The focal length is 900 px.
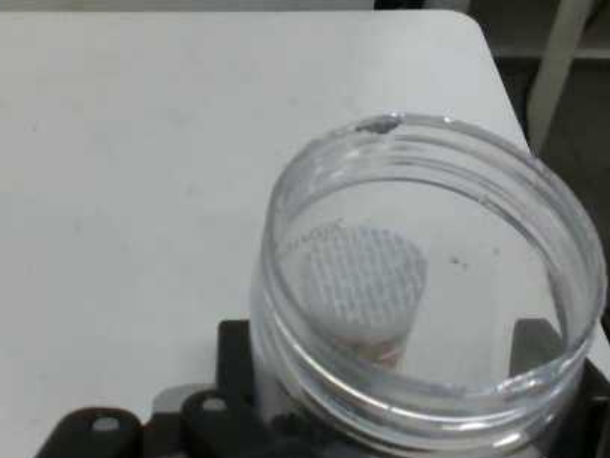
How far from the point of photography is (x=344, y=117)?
73.8 cm

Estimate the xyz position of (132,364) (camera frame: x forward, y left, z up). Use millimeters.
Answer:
(560, 108, -85)

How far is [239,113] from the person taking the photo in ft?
2.397

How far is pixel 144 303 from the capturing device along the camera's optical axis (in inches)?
23.34

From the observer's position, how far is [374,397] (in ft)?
0.492

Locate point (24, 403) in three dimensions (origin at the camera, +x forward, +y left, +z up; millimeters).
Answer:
(535, 169, -106)

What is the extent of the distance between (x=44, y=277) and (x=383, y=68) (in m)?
0.349

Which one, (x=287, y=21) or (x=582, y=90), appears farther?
(x=582, y=90)

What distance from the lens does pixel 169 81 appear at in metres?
0.750

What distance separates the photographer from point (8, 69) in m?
0.744

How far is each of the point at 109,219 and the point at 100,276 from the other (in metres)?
0.053

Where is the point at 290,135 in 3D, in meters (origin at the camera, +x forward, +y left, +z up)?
(0.717, 0.011, 0.074)

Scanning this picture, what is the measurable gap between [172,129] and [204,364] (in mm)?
224

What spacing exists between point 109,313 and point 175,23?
1.062 feet

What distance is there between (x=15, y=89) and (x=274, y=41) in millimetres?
225

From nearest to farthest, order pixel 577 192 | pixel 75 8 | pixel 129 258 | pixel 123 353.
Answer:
1. pixel 123 353
2. pixel 129 258
3. pixel 75 8
4. pixel 577 192

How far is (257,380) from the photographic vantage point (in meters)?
0.165

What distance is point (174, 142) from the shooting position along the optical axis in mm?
700

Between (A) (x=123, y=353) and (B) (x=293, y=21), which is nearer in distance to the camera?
(A) (x=123, y=353)

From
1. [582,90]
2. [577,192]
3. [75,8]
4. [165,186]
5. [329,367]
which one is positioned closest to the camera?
[329,367]

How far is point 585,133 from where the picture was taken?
1579 mm

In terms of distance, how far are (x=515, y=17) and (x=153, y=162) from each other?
90.2cm

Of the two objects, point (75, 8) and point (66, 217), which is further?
point (75, 8)
